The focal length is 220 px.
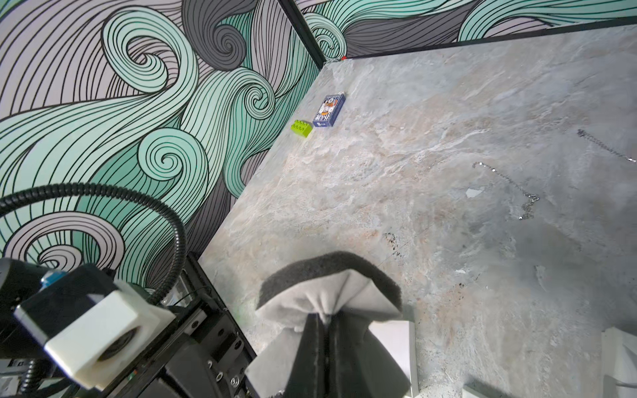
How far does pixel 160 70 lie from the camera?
0.523 meters

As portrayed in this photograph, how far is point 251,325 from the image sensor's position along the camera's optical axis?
0.425 metres

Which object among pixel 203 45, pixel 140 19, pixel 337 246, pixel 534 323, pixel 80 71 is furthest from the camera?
pixel 203 45

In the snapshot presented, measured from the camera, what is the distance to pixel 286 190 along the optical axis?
1.837 feet

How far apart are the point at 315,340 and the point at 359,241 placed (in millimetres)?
329

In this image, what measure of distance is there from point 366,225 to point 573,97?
0.356 meters

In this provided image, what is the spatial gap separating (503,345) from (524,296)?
0.058 metres

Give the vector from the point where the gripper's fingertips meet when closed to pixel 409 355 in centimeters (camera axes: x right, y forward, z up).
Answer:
(10.7, 18.5, -13.4)

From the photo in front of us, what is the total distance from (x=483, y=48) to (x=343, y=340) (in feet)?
1.947

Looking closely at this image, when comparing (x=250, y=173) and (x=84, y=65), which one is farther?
(x=250, y=173)

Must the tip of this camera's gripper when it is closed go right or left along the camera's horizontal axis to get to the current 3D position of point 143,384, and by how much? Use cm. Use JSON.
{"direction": "left", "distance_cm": 11.7}

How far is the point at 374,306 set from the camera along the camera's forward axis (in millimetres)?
88

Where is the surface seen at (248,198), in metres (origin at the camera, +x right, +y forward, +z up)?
(-0.209, 0.622, -0.004)

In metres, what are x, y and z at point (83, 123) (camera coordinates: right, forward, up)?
(-0.498, 0.461, 0.141)

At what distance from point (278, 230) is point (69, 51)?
51.0cm

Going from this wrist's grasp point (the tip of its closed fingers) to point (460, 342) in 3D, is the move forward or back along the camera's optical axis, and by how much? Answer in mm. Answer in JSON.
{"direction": "forward", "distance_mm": 175}

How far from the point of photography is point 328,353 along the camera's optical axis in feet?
0.239

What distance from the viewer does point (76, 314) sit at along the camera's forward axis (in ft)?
0.347

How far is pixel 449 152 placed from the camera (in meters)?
0.390

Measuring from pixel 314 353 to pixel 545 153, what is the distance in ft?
1.362

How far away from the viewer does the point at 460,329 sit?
0.275 m

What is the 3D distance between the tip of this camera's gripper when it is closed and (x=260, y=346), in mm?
375

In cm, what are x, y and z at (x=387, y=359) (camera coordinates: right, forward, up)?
(2.6, 9.3, -6.3)

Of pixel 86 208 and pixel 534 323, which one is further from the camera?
pixel 86 208

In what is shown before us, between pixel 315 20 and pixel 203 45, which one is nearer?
pixel 203 45

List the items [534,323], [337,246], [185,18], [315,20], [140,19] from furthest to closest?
[315,20] → [185,18] → [140,19] → [337,246] → [534,323]

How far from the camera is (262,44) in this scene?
2.199 ft
